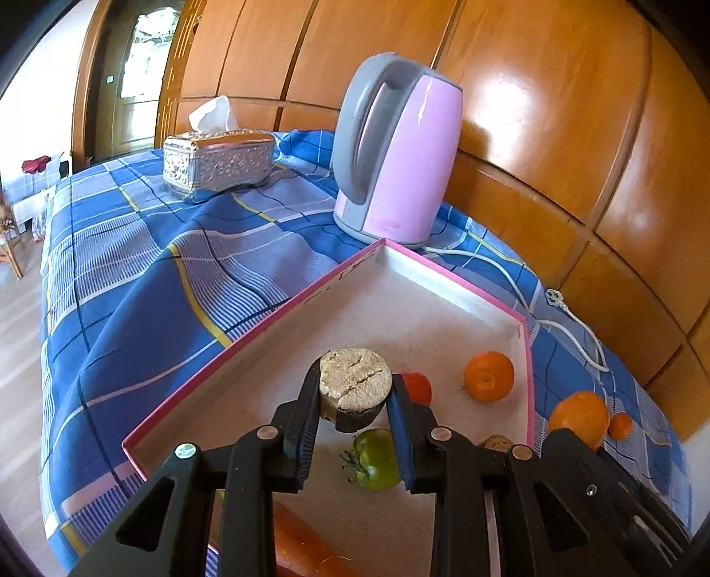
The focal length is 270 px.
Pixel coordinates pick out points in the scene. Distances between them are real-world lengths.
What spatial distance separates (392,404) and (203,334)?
5.55 inches

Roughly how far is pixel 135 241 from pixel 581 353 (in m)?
0.600

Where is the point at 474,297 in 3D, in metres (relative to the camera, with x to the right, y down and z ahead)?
(0.132, -0.012, 0.274)

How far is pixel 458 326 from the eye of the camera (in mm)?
257

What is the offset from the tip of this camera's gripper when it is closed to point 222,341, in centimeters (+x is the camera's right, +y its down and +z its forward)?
(-8.8, -1.2, 4.0)

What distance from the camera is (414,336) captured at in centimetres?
22.9

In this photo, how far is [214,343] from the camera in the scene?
0.167 m

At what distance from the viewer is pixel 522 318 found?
25.3cm

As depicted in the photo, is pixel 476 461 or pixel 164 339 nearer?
pixel 476 461

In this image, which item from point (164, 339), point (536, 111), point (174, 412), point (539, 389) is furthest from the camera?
point (536, 111)

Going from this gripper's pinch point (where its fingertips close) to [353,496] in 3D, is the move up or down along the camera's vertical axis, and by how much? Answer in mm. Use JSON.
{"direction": "down", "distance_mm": 63}

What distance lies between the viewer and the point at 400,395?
10.0cm

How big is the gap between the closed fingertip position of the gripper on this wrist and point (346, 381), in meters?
0.025

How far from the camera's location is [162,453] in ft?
0.317

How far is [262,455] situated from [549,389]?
30.3 cm

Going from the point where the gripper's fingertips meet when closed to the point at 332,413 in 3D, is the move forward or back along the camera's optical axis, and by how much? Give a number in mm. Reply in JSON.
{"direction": "back", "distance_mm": 26}

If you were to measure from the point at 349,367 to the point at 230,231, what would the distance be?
0.254 meters

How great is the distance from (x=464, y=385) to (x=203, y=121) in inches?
19.17

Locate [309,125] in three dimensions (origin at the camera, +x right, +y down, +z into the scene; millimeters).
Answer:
(-105, -455, 562)

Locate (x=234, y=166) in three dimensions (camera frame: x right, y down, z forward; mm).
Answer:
(-183, -223, 356)

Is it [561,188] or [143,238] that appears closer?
[143,238]

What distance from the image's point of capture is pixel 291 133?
560 millimetres

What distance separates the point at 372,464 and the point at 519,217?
487 mm

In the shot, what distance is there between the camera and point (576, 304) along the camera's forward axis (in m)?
0.402

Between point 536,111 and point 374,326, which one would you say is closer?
point 374,326

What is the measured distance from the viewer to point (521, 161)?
36.4 cm

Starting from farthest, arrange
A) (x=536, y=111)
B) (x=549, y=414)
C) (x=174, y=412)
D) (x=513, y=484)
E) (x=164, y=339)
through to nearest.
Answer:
(x=536, y=111), (x=549, y=414), (x=164, y=339), (x=174, y=412), (x=513, y=484)
